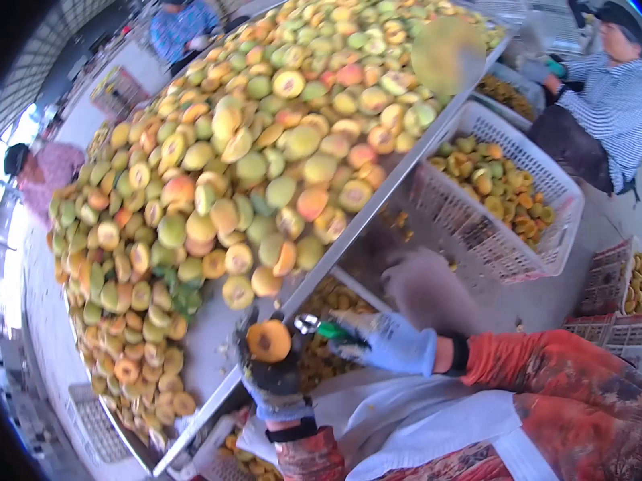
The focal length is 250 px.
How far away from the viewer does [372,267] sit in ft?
2.56

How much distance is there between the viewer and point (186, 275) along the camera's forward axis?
0.47 m

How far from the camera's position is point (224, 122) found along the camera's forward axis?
0.41m

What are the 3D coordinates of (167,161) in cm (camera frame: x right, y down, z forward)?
(-33.4, -17.0, 43.6)

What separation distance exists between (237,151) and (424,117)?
38.1 cm

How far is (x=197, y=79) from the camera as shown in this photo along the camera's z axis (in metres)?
0.55

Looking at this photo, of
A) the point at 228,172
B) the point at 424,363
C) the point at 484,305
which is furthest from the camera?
the point at 484,305

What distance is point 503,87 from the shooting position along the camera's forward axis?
0.72 meters

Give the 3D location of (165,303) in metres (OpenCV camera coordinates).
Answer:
(-0.345, 0.134, 0.450)

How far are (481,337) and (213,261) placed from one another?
1.618 ft

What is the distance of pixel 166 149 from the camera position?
1.396 feet

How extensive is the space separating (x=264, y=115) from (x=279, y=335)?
1.397 ft

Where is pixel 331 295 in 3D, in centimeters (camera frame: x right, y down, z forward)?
(2.7, 14.3, 63.2)

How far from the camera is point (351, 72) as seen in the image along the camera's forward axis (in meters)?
0.49

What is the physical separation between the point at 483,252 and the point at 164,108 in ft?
3.46

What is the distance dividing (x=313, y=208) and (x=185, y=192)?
255 mm

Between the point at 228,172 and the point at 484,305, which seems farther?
the point at 484,305

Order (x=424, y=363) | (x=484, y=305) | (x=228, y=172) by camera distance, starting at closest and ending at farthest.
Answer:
(x=424, y=363)
(x=228, y=172)
(x=484, y=305)

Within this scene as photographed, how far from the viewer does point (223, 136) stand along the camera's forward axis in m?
0.42

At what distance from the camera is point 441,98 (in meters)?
0.47

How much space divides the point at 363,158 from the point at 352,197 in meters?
0.09

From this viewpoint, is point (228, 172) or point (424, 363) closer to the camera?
point (424, 363)
